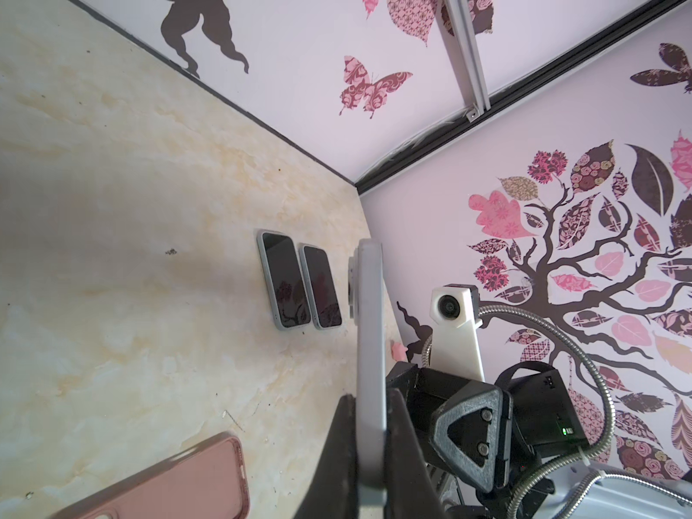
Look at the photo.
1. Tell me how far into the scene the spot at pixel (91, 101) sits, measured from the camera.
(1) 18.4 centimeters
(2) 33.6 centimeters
(2)
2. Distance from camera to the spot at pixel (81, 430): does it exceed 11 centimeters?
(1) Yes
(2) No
(1)
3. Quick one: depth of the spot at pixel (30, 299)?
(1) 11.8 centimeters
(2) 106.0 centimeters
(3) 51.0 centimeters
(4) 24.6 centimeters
(4)
